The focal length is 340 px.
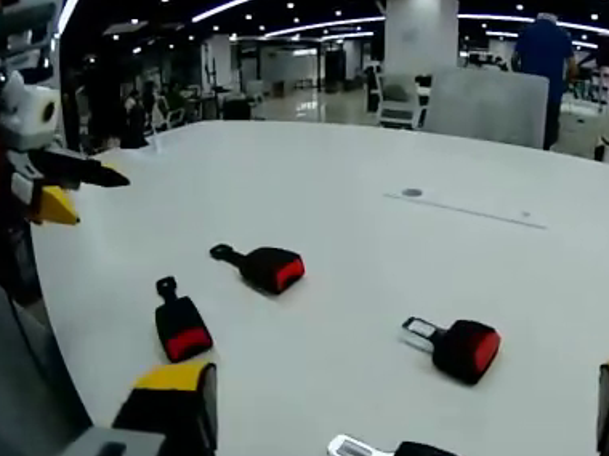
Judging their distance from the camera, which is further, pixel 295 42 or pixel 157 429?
pixel 295 42

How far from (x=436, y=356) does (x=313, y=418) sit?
0.11m

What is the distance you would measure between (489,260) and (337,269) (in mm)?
194

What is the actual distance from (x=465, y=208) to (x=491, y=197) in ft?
0.28

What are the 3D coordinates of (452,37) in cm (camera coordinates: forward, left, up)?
(470.6, -232.0, 328.1)

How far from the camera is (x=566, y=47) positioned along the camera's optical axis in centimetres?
169.7

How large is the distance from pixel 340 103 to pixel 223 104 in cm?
200.2

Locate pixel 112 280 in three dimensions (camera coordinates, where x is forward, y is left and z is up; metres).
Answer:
(0.433, 0.283, -0.074)

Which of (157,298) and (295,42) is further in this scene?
(295,42)

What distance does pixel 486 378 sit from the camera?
230 mm

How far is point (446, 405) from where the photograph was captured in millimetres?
217

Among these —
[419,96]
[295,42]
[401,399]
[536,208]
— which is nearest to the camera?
[401,399]

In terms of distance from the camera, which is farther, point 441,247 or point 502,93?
point 502,93

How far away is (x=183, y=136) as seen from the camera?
1486 millimetres

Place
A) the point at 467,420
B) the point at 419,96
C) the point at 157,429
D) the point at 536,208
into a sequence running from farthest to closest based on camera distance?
the point at 419,96, the point at 536,208, the point at 467,420, the point at 157,429

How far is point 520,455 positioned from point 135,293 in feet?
1.45

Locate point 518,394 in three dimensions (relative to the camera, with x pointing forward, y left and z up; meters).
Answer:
(0.206, -0.160, -0.137)

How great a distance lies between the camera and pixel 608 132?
1.51 m

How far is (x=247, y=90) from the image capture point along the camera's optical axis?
589.7 cm

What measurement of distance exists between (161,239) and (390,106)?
298.9cm

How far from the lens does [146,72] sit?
5794mm

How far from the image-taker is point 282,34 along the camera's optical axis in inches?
234.96

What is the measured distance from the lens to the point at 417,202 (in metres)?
0.57
